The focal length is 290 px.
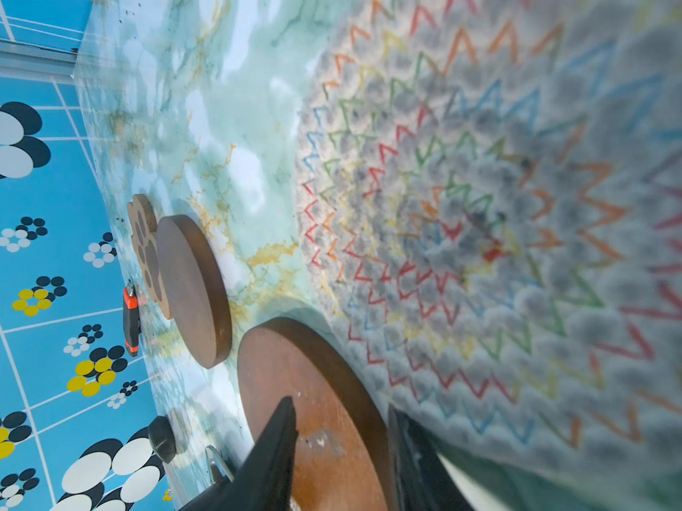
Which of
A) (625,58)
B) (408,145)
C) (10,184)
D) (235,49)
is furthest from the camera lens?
(10,184)

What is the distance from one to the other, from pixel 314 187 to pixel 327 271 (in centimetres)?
2.6

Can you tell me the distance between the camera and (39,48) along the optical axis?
17.21 inches

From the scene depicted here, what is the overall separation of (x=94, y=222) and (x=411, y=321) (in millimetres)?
691

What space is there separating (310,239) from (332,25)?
0.060 metres

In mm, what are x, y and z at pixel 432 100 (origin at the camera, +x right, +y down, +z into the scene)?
(19, -31, 60)

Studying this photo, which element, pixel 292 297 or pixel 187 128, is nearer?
pixel 292 297

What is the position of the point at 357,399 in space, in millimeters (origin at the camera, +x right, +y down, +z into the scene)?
(6, 47, 102)

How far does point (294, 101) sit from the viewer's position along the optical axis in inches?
3.88

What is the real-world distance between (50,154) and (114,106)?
0.346 m

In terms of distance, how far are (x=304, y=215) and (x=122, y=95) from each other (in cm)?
27.2

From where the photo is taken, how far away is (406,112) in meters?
0.064

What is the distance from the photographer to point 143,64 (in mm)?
197

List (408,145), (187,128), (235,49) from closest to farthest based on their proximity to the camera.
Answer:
(408,145)
(235,49)
(187,128)

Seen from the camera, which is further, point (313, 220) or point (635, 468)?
point (313, 220)

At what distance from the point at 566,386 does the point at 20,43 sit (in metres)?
0.720

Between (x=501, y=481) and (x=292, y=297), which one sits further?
(x=292, y=297)

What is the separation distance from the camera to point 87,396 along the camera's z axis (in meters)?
0.588

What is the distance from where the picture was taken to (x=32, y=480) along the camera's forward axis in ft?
1.806

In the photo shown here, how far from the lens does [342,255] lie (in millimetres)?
89

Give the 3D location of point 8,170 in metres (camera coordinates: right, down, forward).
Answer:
(-0.544, -0.130, 0.463)

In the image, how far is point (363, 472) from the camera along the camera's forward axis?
101 mm

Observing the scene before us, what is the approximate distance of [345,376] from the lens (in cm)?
10.6
